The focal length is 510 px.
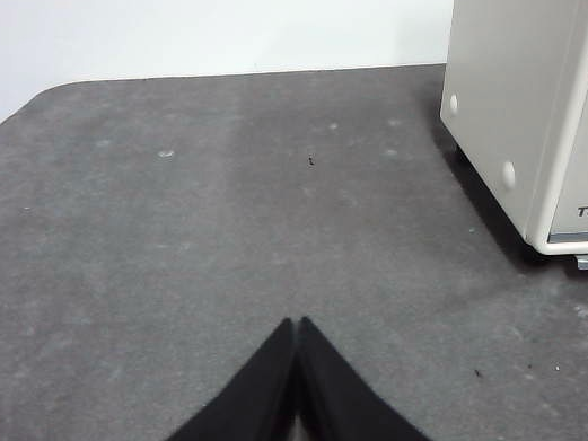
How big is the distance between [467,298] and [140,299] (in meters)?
0.201

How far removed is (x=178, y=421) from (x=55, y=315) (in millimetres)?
116

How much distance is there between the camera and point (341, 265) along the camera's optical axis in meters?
0.342

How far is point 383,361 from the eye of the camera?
273 mm

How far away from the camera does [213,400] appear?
0.285ft

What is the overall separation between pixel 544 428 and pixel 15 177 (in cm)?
45.3

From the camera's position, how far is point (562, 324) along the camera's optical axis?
29.0cm

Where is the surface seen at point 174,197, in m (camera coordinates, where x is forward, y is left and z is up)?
(0.424, 0.099, 0.019)

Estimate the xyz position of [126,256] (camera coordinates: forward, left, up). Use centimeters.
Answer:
(36.0, 11.7, -2.5)

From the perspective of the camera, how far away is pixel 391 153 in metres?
0.477

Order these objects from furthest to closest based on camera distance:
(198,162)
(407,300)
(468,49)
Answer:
(198,162) → (468,49) → (407,300)

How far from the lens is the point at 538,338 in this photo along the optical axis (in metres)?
0.282

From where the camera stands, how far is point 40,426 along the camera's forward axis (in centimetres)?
24.9

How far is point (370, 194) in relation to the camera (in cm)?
41.7

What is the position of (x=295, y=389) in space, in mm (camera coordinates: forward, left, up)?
(110, 0, -36)

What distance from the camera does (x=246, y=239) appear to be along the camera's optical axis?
0.372 m

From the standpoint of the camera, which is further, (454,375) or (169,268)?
(169,268)

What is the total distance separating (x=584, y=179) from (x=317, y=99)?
0.370m

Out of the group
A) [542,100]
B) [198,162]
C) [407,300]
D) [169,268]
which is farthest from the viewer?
[198,162]

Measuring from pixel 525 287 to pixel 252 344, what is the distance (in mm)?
170

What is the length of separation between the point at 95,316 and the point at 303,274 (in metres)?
0.129

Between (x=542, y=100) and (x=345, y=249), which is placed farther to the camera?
(x=345, y=249)

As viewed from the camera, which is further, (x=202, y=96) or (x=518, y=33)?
(x=202, y=96)
